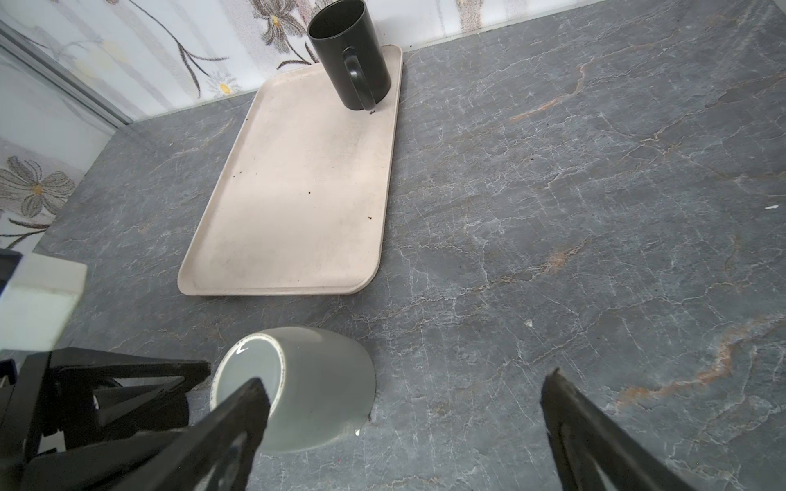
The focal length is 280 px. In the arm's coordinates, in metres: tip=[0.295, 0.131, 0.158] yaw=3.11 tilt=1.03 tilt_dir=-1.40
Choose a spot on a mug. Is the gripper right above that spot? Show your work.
Mug: at (342, 34)
Spot straight below the gripper: (460, 402)
Gap right in the picture: about -0.083 m
Gap up in the picture: about 0.345 m
Picture right, in the arm's axes = (cos(yaw), sin(yaw)) = (cos(3.11), sin(3.11)) = (-1.000, 0.032)
Picture up, in the arm's axes = (-sin(yaw), cos(yaw)) = (-0.032, -1.000)
Move = gap right * picture right + gap up * picture up = -0.083 * (-1.000, 0.032) + 0.345 * (-0.032, -1.000) = (0.072, -0.348) m
New position = tip + move = (0.295, 0.131) + (0.072, -0.348) = (0.367, -0.217) m
Length of the move = sqrt(0.072^2 + (-0.348)^2) = 0.355 m
Lined up (within 0.02 m)? 0.355 >= 0.02, so no
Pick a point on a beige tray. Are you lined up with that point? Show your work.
Beige tray: at (287, 236)
Spot straight below the gripper: (460, 402)
Gap right in the picture: about -0.188 m
Gap up in the picture: about 0.167 m
Picture right, in the arm's axes = (cos(yaw), sin(yaw)) = (cos(3.11), sin(3.11)) = (-1.000, 0.032)
Picture up, in the arm's axes = (-sin(yaw), cos(yaw)) = (-0.032, -1.000)
Move = gap right * picture right + gap up * picture up = -0.188 * (-1.000, 0.032) + 0.167 * (-0.032, -1.000) = (0.183, -0.173) m
New position = tip + move = (0.295, 0.131) + (0.183, -0.173) = (0.478, -0.042) m
Length of the move = sqrt(0.183^2 + (-0.173)^2) = 0.252 m
Lined up (within 0.02 m)? 0.252 >= 0.02, so no
